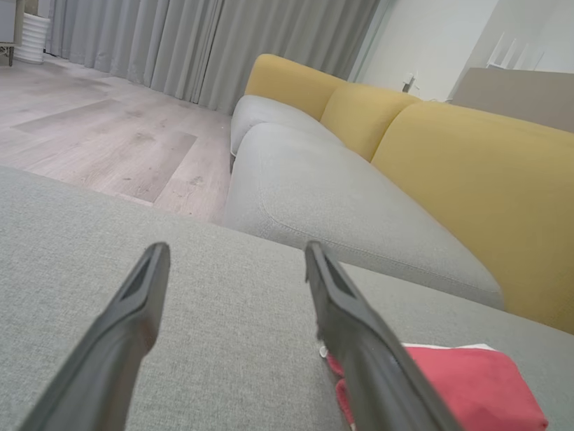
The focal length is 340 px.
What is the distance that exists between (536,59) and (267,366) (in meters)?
2.099

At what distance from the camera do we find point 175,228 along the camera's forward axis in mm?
386

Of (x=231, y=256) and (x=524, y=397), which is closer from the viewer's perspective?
(x=524, y=397)

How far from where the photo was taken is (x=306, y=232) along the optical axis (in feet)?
2.072

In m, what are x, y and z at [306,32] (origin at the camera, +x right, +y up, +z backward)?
(0.184, 1.759, -3.386)

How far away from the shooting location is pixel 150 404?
183mm

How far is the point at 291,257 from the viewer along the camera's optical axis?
0.427m

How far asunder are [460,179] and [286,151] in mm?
519

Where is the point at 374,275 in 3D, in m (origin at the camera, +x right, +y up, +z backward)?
(0.114, -0.080, -0.474)

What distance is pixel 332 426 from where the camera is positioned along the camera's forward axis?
0.722 ft

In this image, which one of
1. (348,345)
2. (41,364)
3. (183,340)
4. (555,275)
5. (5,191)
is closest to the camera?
(348,345)

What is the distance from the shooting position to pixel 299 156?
1.026 meters

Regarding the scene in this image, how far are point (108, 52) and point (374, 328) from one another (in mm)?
3949

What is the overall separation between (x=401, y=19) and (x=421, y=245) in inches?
102.40

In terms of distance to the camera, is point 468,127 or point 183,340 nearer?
point 183,340

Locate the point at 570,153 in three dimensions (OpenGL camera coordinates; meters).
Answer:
(0.614, 0.135, -0.823)

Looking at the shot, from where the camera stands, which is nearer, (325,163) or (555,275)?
(555,275)

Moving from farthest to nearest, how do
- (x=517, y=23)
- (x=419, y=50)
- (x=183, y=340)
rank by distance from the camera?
(x=419, y=50), (x=517, y=23), (x=183, y=340)

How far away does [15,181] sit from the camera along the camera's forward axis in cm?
35.2

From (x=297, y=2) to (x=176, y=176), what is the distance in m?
2.596

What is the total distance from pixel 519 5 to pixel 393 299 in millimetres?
1922

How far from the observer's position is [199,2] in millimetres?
3144

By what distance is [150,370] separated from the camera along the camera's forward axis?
0.202 metres
